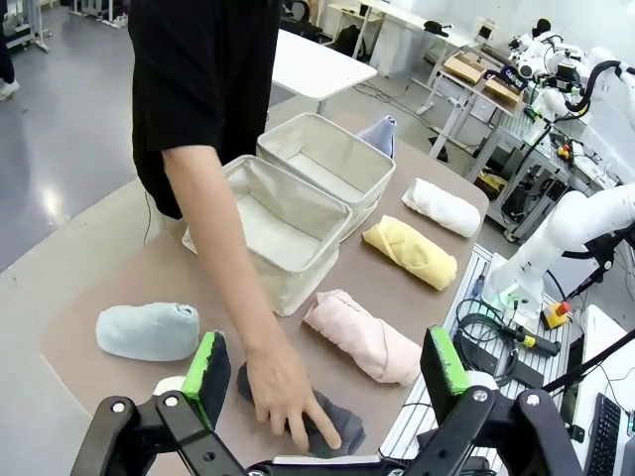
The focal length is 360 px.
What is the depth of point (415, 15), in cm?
359.0
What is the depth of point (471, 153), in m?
3.188
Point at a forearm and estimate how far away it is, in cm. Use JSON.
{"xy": [199, 183], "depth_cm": 46.5}
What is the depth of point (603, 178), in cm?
179.8
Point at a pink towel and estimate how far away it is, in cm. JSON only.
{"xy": [382, 352], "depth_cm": 58.7}
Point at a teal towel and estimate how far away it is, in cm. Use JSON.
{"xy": [160, 331], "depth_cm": 48.5}
